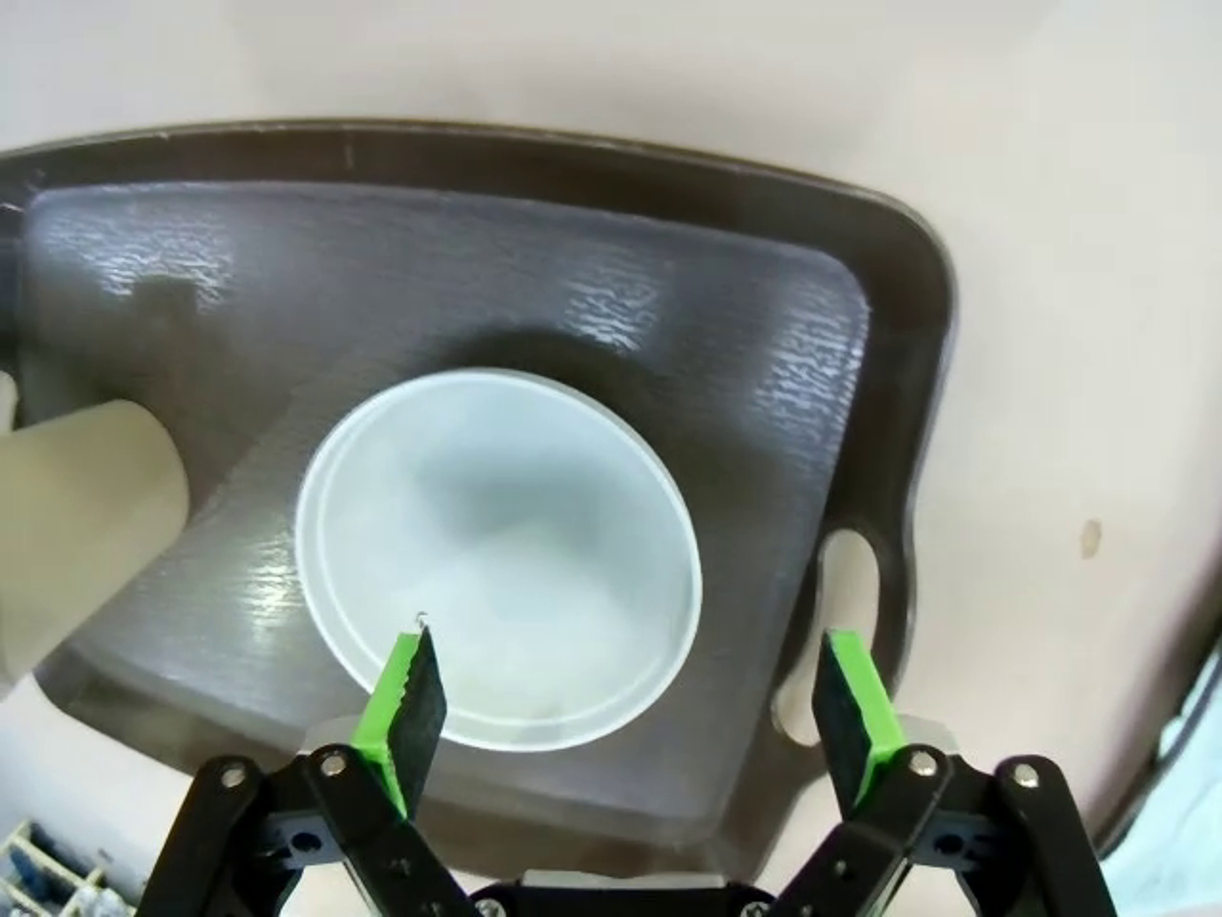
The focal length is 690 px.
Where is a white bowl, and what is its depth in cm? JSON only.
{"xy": [499, 554], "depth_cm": 23.1}
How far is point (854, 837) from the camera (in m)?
0.082
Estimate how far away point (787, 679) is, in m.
0.246
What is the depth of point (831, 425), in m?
0.216
